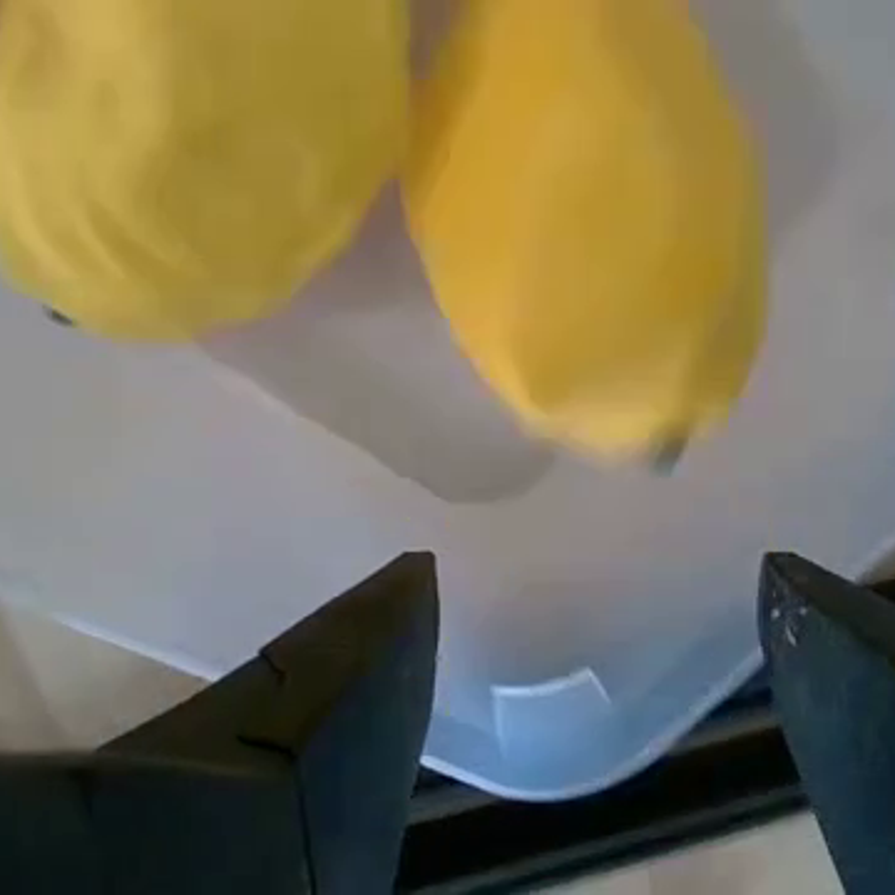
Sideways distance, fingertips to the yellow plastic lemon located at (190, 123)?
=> To line the gripper up with the yellow plastic lemon located at (190, 123), it needs to move 4.7 cm to the left.
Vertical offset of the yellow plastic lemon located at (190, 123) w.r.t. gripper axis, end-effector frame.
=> In the tool frame, the up-or-down offset from the tool line to the yellow plastic lemon located at (190, 123) is 5.9 cm up.
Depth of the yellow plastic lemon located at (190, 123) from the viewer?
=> In camera coordinates, the yellow plastic lemon located at (190, 123) has a depth of 8.6 cm.
